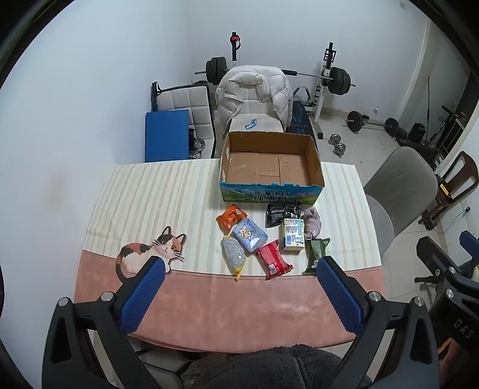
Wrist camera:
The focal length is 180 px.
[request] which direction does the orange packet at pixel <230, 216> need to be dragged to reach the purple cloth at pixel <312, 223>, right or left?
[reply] Right
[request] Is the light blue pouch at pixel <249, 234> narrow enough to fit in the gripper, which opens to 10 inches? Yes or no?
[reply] Yes
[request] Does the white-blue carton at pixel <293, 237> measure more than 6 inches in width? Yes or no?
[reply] No
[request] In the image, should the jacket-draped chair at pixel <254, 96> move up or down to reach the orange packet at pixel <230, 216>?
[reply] Down
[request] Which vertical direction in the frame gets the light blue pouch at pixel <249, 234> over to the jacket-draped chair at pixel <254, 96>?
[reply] Up
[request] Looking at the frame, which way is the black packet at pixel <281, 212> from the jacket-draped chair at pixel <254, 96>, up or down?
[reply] Down
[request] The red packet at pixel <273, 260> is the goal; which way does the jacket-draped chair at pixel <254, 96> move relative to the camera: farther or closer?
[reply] Closer
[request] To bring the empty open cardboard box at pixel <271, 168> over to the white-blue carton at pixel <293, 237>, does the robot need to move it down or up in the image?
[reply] Down
